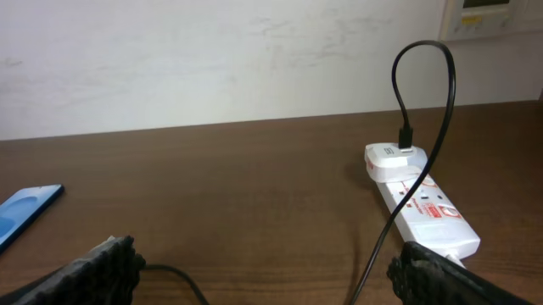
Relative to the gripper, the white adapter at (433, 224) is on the right.
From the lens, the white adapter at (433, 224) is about 11.0 in away.
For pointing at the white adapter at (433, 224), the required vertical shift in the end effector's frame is down.
